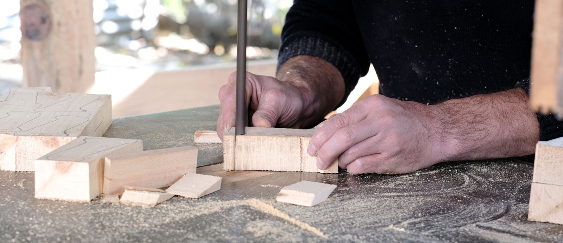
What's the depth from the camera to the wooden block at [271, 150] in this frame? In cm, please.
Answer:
90.2
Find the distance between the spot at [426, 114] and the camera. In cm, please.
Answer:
94.7
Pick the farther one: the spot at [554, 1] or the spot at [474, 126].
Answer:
spot at [474, 126]
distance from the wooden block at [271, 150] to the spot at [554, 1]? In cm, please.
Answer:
40.2
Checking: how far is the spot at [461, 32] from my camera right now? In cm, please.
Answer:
120.1
